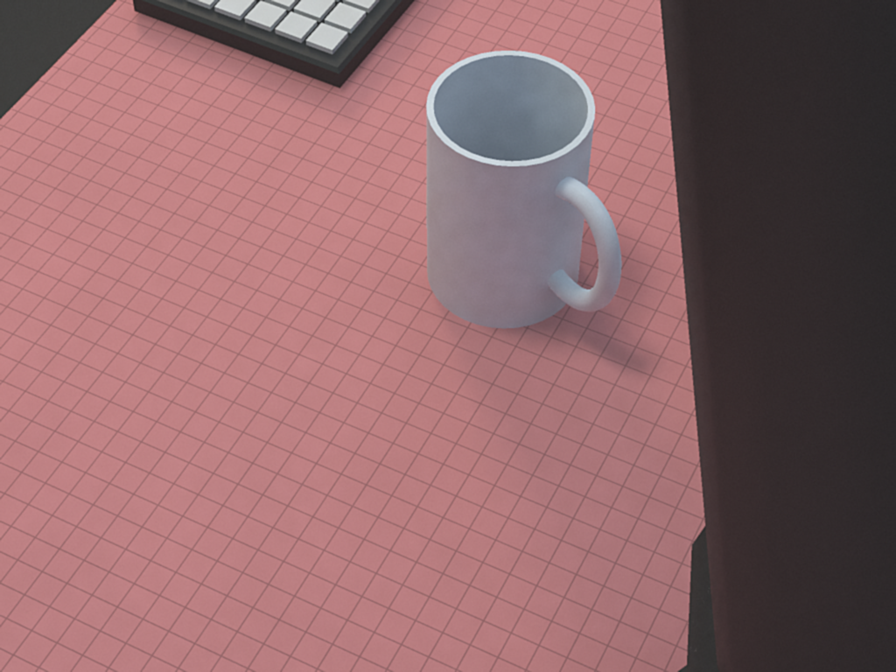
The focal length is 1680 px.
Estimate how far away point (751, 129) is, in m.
0.313
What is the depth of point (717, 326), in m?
0.371
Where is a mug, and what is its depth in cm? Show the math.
Location: (513, 207)
Endpoints: (522, 51), (524, 325)
Span in pixels = sqrt((524 - 522)^2 + (325 - 51)^2) = 274 px
Actual span: about 12.6 cm
Distance from the camera = focal length * actual span / span in pixels = 1680 * 12.6 / 274 = 77.3 cm
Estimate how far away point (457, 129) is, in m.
0.765
